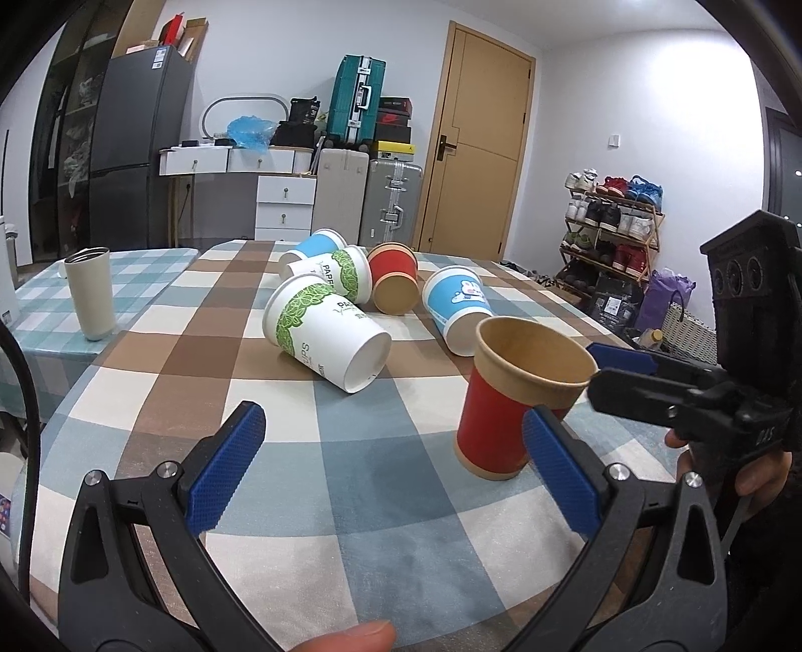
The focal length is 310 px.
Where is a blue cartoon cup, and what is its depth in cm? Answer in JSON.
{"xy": [459, 309], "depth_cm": 32.2}
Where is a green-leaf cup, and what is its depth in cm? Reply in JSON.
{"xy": [326, 336], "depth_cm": 23.2}
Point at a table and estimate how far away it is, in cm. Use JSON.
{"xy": [351, 502], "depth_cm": 15.7}
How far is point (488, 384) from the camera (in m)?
0.164
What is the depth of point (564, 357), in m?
0.192
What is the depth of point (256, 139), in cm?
178.2
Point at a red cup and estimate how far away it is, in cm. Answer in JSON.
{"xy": [394, 284], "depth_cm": 39.8}
